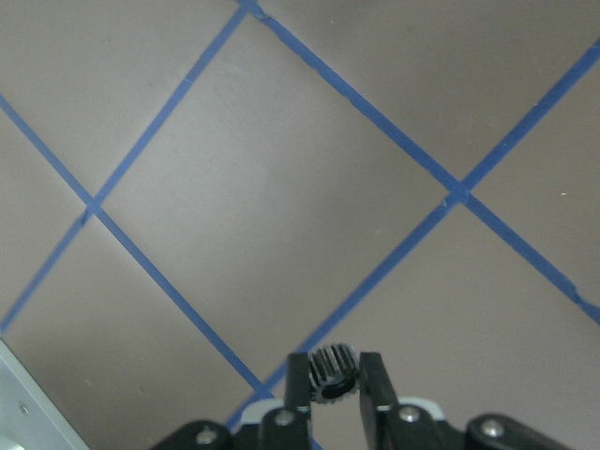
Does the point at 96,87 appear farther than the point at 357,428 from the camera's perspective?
Yes

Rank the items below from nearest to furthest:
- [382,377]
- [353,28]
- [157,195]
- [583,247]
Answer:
1. [382,377]
2. [583,247]
3. [353,28]
4. [157,195]

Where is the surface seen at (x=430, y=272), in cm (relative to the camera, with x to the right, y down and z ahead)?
(10.2, 3.8, 34.6)

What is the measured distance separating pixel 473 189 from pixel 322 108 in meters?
0.138

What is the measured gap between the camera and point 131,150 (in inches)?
16.46

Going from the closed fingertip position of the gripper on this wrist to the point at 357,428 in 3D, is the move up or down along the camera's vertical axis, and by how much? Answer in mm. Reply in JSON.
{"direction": "down", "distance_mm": 115}

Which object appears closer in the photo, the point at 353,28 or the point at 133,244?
the point at 353,28

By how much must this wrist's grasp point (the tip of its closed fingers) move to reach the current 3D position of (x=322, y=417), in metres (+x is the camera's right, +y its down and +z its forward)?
(0.006, 0.109, 0.217)

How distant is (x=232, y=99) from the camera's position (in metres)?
0.386

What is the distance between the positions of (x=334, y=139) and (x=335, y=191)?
1.72 inches

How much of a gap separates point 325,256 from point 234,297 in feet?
0.307

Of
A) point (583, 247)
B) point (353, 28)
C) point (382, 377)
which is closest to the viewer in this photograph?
point (382, 377)

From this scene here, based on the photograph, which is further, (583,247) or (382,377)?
(583,247)

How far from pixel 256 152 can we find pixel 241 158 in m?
0.015

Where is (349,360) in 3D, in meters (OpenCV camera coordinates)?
(0.019, 0.054, 0.174)

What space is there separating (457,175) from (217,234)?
0.693 feet

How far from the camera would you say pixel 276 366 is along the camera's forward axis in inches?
15.22

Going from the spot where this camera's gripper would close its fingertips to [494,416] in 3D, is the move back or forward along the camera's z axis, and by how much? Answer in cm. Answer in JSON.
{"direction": "back", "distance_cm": 5.1}

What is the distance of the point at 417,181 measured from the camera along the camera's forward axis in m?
0.345

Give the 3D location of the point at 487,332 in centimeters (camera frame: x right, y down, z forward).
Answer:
(14.3, 8.3, 33.6)

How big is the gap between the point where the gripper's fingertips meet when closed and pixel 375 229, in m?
0.209

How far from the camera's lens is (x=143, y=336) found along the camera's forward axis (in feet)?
1.391

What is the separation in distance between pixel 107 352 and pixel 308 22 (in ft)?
1.201

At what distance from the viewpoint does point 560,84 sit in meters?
0.314

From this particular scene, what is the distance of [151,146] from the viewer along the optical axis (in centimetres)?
41.2

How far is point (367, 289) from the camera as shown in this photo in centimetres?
36.1

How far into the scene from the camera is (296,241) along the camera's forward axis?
0.376 meters
